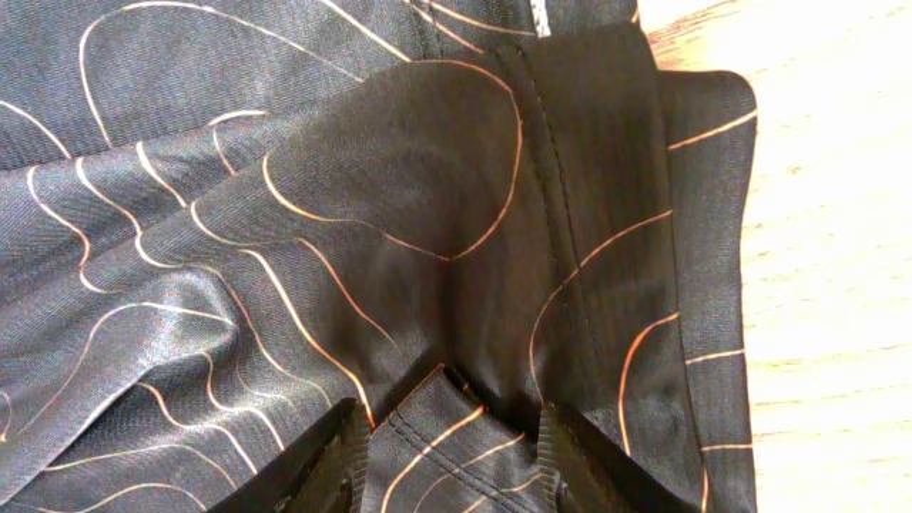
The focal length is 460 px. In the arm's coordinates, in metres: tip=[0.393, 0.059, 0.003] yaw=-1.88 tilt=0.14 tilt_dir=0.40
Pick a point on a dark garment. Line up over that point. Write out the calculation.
Dark garment: pixel (372, 294)
Spot straight below the gripper: (455, 395)
Offset right in the picture ≈ -0.019 m
Offset up in the picture ≈ 0.022 m
Picture right, in the arm's axes = (cos(yaw), sin(yaw)) = (cos(-1.88), sin(-1.88)) = (-0.304, -0.953)
Picture up, in the arm's axes = (-sin(yaw), cos(yaw)) = (0.953, -0.304)
Move = offset right × picture right + offset up × picture up = -0.019 × (-0.304, -0.953) + 0.022 × (0.953, -0.304) = (0.027, 0.011) m
Goal = tip + move = (0.393, 0.059) + (0.027, 0.011) = (0.420, 0.070) m
Length of the move = √(0.027² + 0.011²) = 0.029 m
Lined up to begin with (within 0.02 m)? 0.029 ≥ 0.02, so no
